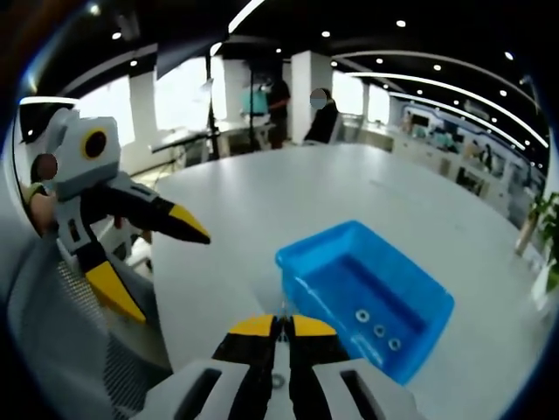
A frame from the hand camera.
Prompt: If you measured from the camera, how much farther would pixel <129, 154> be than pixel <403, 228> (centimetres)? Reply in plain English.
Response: Measured from the camera, pixel <129, 154> sits behind pixel <403, 228> by 249.7 centimeters.

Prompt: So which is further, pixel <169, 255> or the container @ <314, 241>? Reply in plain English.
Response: Depth comparison of pixel <169, 255> and the container @ <314, 241>: the farther is pixel <169, 255>.

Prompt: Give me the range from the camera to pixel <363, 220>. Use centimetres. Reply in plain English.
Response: The range from the camera to pixel <363, 220> is 32.7 centimeters.

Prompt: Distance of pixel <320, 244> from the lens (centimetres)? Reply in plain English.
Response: Pixel <320, 244> has a depth from the camera of 20.7 centimeters.

